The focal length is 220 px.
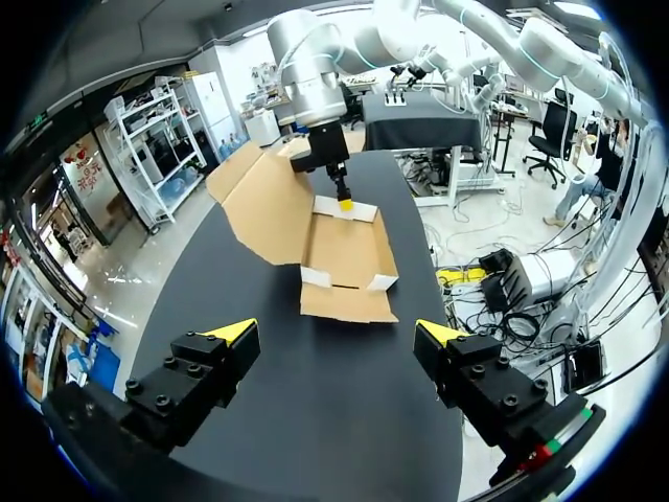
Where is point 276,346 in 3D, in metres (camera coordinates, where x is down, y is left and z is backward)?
(0.169, 0.100, -0.332)

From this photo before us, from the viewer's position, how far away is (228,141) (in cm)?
339.8

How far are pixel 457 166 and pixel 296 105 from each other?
142.5 cm

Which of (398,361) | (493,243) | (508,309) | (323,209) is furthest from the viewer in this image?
(493,243)

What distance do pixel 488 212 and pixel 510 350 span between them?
1183 millimetres

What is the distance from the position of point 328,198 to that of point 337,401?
37.9cm

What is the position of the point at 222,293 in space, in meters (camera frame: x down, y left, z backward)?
(0.106, 0.253, -0.434)

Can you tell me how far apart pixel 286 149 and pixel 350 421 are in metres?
1.770

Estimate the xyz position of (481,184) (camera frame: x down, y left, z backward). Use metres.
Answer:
(-0.525, -1.251, -1.563)

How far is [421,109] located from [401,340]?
4.897 feet

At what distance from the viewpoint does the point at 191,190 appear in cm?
310.2

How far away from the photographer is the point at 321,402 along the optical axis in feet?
0.845

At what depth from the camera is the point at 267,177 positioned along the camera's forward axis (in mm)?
337

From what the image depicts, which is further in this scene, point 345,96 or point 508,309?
point 345,96

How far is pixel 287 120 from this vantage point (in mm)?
3482

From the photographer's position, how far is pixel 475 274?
1099 millimetres

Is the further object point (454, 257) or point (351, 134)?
point (351, 134)

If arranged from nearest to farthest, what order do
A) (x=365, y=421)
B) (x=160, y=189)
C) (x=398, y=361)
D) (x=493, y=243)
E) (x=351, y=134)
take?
(x=365, y=421) → (x=398, y=361) → (x=493, y=243) → (x=351, y=134) → (x=160, y=189)

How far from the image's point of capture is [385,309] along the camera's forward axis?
1.065 ft

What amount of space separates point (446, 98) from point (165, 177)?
11.302 ft

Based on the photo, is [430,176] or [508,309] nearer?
[508,309]

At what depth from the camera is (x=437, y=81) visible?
10.400ft

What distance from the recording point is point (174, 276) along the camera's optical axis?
50.9cm
